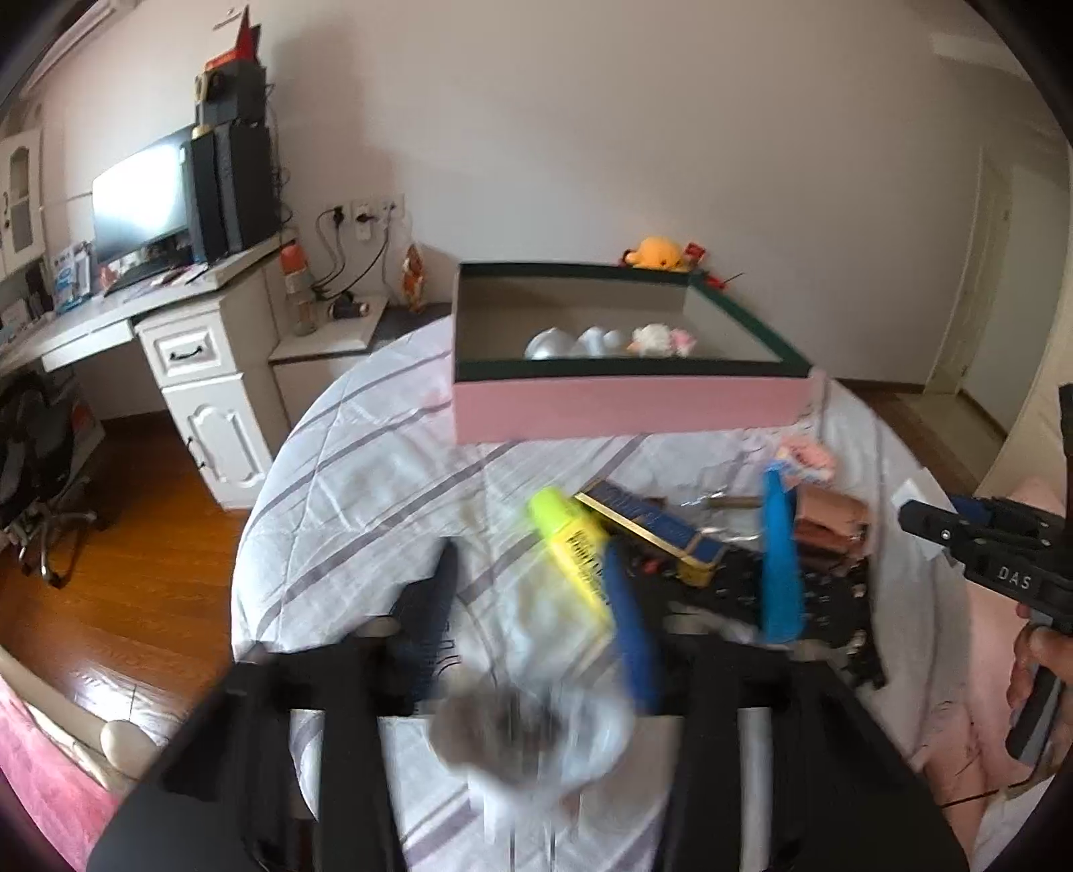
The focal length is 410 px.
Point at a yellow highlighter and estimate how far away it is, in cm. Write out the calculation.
Location: (575, 540)
Edge pixels: (559, 568), (607, 536)
Size in the image = sqrt((607 - 559)^2 + (568 - 536)^2) = 58 px
True size ≈ 2.7 cm
Distance from the camera = focal length * true size / size in the image = 410 * 2.7 / 58 = 19.1 cm
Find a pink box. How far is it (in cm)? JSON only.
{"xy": [743, 376], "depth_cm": 26.6}
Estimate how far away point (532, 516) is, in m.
0.219
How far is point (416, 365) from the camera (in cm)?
34.2
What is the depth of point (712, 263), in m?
1.371
